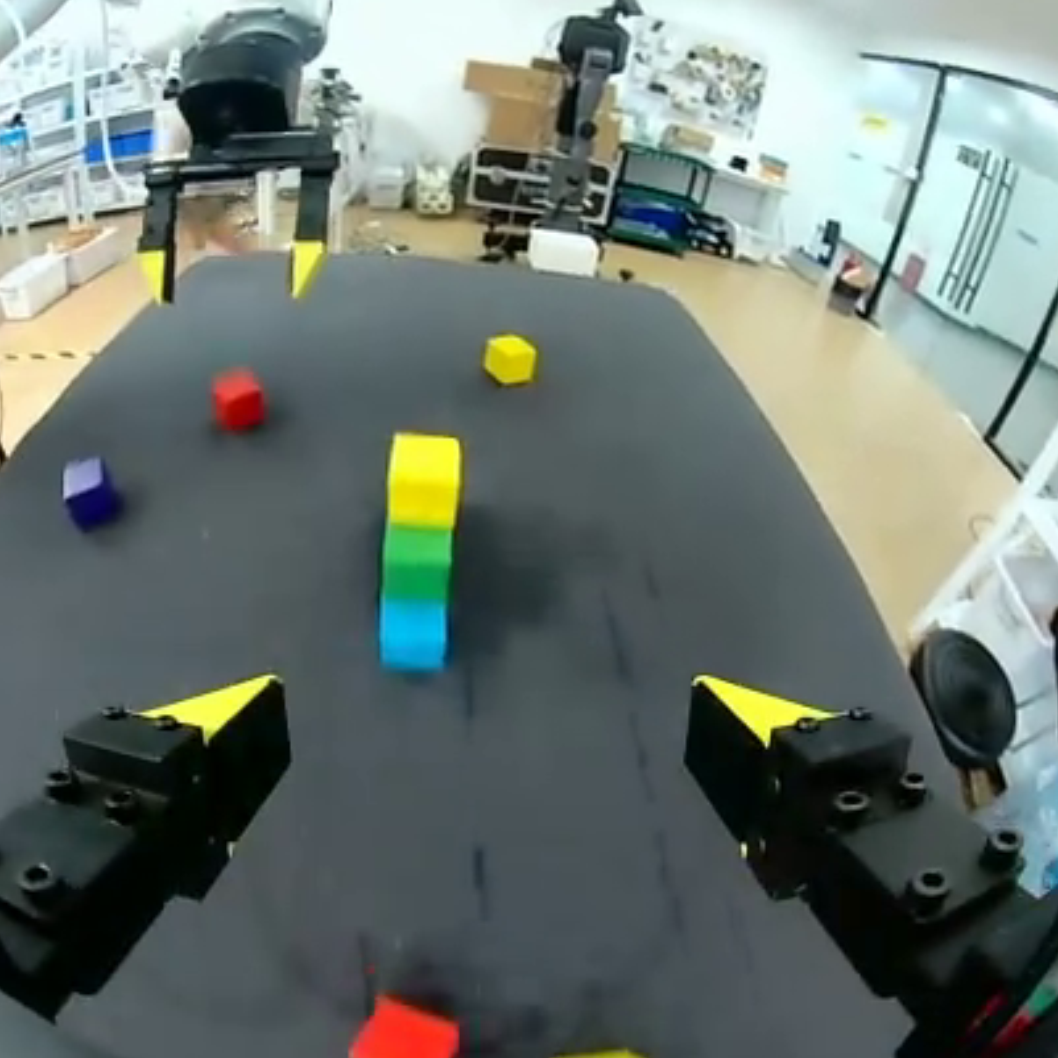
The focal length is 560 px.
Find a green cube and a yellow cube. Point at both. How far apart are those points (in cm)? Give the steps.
Green cube: at (418, 550), depth ≈ 24.9 cm
Yellow cube: at (423, 484), depth ≈ 24.4 cm
Difference in the image plane ≈ 3.0 cm
Depth difference = 24.9 − 24.4 = 0.5 cm
Straight-line distance = √(difference in the image plane² + depth difference²) = √(3.0² + 0.5²) = 3.0 cm
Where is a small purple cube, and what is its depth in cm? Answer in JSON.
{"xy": [88, 494], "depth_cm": 27.9}
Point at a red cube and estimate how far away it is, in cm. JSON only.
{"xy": [241, 404], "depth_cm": 37.6}
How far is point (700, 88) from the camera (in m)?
3.338
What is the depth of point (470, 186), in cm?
333.3
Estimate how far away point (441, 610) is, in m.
0.261
